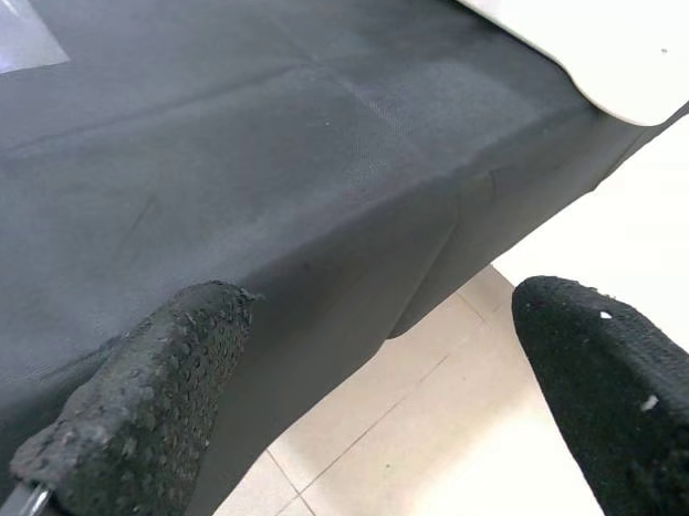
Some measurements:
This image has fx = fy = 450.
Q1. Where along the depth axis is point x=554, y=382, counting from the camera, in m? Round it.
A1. Relative to the camera, point x=554, y=382 sits at a depth of 0.08 metres.

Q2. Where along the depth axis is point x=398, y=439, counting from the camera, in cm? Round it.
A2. Point x=398, y=439 is at a depth of 79 centimetres.

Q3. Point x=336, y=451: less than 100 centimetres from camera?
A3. yep

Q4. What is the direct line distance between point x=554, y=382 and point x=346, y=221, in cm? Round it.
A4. The 3D distance between point x=554, y=382 and point x=346, y=221 comes to 11 centimetres.

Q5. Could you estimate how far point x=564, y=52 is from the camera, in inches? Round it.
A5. Point x=564, y=52 sits 11 inches from the camera.

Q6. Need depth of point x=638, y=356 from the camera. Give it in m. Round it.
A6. Point x=638, y=356 is at a depth of 0.07 metres.

